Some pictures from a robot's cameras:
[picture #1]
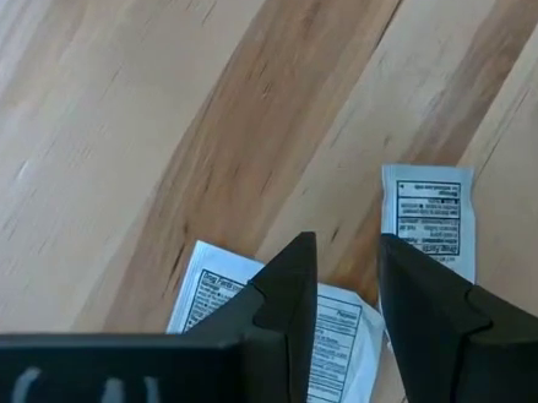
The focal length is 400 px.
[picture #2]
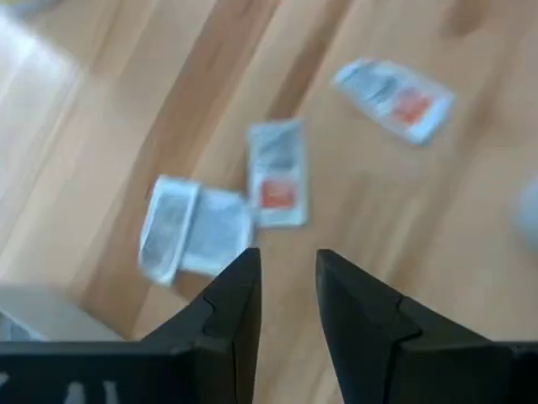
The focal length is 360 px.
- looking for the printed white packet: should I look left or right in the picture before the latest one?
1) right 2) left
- 1) right
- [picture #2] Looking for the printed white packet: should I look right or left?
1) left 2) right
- 1) left
